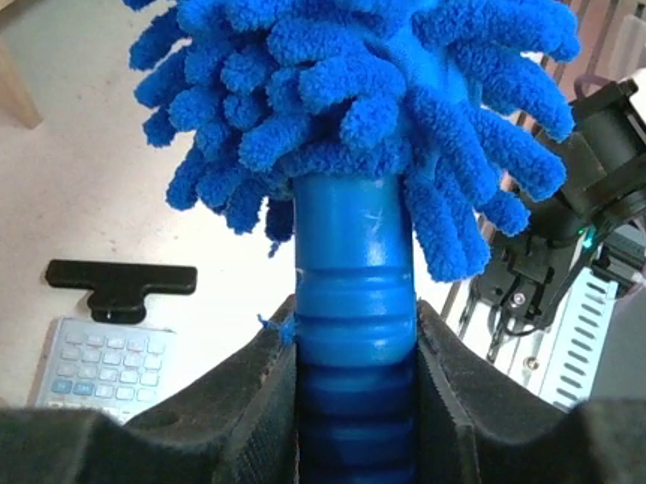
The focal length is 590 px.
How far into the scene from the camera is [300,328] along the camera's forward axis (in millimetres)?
117

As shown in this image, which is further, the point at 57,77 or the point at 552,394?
the point at 57,77

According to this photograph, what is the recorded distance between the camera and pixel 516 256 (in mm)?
470

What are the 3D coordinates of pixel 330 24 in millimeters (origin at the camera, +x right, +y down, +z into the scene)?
(1, -37, 101)

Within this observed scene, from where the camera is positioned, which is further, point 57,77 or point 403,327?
point 57,77

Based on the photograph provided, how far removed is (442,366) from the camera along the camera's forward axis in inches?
3.88

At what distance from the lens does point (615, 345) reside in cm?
46.9

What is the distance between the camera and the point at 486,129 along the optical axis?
10.7 centimetres

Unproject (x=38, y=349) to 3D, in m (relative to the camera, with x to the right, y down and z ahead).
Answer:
(-0.190, 0.072, 0.407)

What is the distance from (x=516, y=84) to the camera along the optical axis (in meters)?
0.105

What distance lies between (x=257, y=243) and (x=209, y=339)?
8.1 cm

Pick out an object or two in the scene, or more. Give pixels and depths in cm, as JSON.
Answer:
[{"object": "ribbed blue handle", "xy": [354, 330], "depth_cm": 11.1}, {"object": "calculator", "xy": [102, 367], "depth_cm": 39.4}]

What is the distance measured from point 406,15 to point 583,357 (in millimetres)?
429

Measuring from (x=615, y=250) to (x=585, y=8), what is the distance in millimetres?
286

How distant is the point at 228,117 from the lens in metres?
0.111

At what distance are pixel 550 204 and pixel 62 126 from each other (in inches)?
15.13

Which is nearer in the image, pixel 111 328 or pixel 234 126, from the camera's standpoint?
pixel 234 126

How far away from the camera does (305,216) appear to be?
0.374 ft
